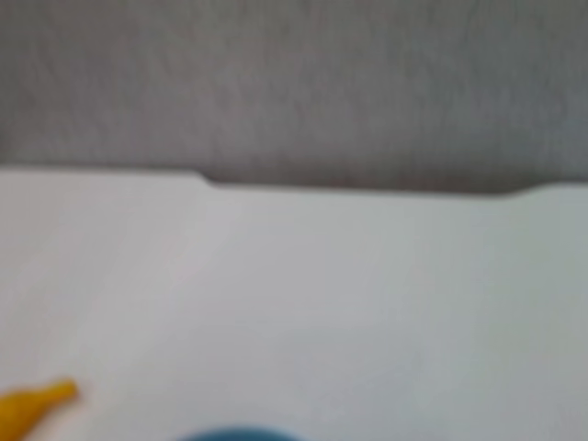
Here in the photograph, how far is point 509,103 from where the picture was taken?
48.7 cm

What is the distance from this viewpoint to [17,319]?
1.630ft

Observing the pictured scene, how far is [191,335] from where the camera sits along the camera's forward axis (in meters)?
0.437

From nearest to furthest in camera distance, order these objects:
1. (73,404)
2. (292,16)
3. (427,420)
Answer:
(427,420), (73,404), (292,16)

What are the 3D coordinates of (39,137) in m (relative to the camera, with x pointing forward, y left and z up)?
(0.703, 0.326, 0.106)

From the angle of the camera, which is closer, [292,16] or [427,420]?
[427,420]

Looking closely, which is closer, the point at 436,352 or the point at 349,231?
the point at 436,352

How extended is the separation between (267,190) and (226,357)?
21.5 cm

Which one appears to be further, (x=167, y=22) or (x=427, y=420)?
(x=167, y=22)

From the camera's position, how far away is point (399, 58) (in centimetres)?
49.2

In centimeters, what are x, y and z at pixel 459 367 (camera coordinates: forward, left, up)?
(36.3, -10.3, -9.5)

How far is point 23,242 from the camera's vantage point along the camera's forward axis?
1.953ft

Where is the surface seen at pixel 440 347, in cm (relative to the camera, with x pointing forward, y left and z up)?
(37.9, -9.5, -8.5)

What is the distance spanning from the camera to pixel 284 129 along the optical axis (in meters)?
0.590

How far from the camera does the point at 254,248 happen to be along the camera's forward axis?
1.661ft

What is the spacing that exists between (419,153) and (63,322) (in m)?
0.364

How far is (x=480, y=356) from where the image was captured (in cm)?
36.8

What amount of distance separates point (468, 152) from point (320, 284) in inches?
8.02

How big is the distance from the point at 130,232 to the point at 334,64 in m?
0.263

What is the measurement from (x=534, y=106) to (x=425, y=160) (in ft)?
0.373

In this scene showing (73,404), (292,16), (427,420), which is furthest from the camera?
(292,16)

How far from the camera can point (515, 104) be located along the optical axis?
48.5 cm

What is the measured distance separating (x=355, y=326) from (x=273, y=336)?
0.203ft
